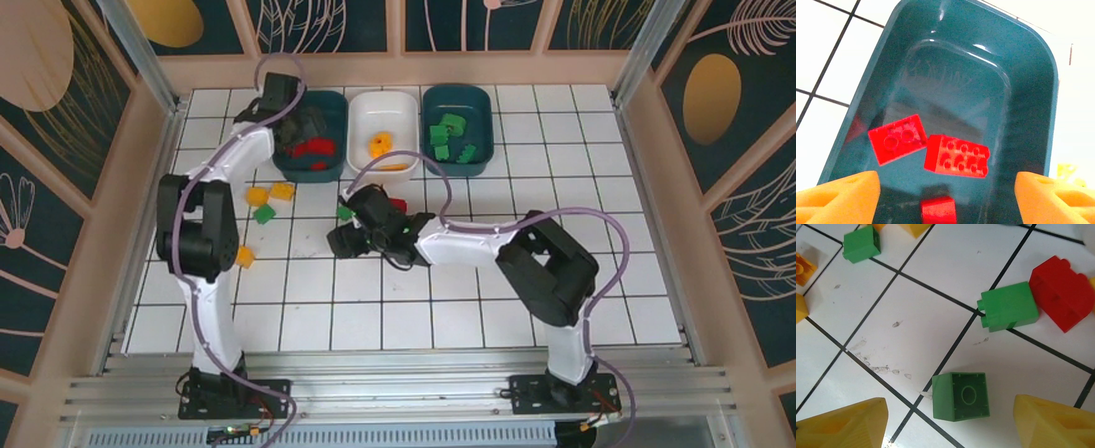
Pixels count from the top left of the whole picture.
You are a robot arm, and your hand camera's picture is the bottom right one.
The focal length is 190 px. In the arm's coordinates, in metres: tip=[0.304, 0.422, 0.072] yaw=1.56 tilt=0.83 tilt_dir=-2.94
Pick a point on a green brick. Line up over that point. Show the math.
Green brick: at (960, 395)
Spot straight below the gripper: (960, 405)
Error right in the image ~ 0.000 m
Error up in the image ~ 0.007 m
Image right, in the arm's axes = (cos(yaw), sin(yaw)) = (cos(1.56), sin(1.56)) = (0.011, 1.000)
Image up, in the arm's axes = (-sin(yaw), cos(yaw)) = (-1.000, 0.011)
Move = error right * image right + error up * image up = 0.000 * (0.011, 1.000) + 0.007 * (-1.000, 0.011) = (-0.007, 0.000) m
New position = tip + move = (0.304, 0.422) + (-0.007, 0.000) = (0.297, 0.422) m
Length of the move = sqrt((-0.007)**2 + 0.000**2) = 0.007 m
Already lined up (within 0.02 m)? 0.007 < 0.02, so yes
